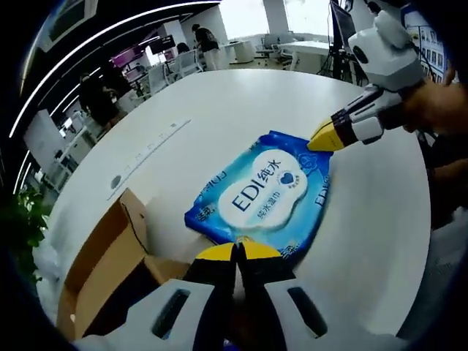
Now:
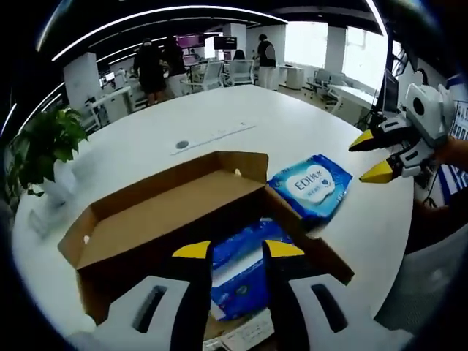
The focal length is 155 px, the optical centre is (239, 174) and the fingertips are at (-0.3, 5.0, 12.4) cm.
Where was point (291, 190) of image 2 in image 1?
[228, 217]
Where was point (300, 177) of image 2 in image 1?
[242, 184]
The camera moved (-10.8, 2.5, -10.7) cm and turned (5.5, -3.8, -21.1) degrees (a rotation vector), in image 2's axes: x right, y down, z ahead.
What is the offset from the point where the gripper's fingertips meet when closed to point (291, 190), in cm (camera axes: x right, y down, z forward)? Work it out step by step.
Match in image 1: (228, 217)
Lens distortion: small
Corrected for the turn = (228, 217) rotated by (-5.5, 3.8, 21.1) degrees = (220, 228)
Shift in x = 220 - 291 = -71 px
Pixels from centre = 220 - 239 = -19 px
Depth = (focal length * move right - pixels from centre * move ahead) / shift = (155 * (-10.8) - (-19) * (-10.7)) / (-71) = (-1674 - 203.3) / (-71) = -1877.3 / (-71) = 26.4 cm
Right of the camera: about 9.1 cm
Down from the camera: about 2.8 cm
From the fingertips = (right, down, depth) - fingertips = (9.1, 2.8, 26.4) - (-0.3, 5.0, 12.4) = (9.4, -2.2, 14.0) cm
Between the fingers? no
